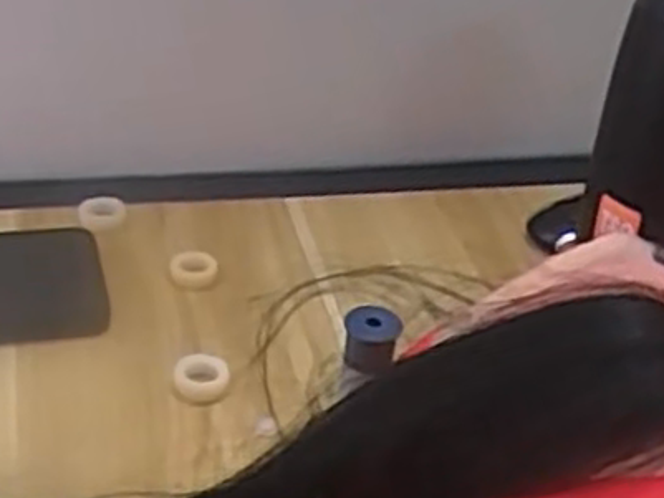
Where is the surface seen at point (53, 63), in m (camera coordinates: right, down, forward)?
(-0.119, -0.080, 0.457)

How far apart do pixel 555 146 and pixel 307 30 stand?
0.221 metres

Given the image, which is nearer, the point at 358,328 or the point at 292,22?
the point at 358,328

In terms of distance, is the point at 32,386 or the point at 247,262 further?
the point at 247,262

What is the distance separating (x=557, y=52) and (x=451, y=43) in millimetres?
79

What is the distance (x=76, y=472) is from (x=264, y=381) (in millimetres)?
93

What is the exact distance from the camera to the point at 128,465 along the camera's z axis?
15.96 inches

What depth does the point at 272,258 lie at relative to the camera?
1.758 feet

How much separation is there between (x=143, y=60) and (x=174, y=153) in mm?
94

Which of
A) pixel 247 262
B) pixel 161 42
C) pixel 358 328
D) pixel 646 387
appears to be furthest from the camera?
pixel 247 262

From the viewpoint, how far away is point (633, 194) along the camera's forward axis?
1.327ft

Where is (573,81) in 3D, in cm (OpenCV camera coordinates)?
(13.7, -9.5, 62.7)

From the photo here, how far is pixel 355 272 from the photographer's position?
0.534 m

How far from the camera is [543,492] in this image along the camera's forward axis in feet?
0.920

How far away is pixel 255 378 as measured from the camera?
1.509 ft

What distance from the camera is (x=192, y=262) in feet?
1.677

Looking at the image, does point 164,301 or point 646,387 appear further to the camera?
point 164,301

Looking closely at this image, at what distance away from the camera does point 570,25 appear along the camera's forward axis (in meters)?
0.594

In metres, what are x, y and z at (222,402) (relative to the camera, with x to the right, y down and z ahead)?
(-0.045, 0.063, 0.442)

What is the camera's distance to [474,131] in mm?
617

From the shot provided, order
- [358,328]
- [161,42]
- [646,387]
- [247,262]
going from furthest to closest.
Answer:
1. [247,262]
2. [161,42]
3. [358,328]
4. [646,387]

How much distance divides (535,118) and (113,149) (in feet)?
0.805
